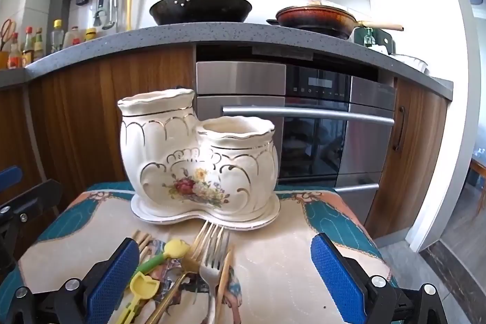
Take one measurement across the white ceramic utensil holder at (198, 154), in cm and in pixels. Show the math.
Real size ~ 15.9 cm
Edge pixels: (123, 165), (277, 155)
Size in pixels = sqrt((277 - 123)**2 + (165 - 155)**2) = 154 px
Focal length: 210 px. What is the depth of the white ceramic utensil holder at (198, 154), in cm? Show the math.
Depth = focal length * real size / size in pixels = 210 * 15.9 / 154 = 21.7 cm
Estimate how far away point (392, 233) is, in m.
0.759
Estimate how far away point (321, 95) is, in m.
0.456
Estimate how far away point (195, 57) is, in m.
0.398
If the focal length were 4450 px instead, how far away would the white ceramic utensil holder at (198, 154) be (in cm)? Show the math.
Depth = focal length * real size / size in pixels = 4450 * 15.9 / 154 = 459.4 cm
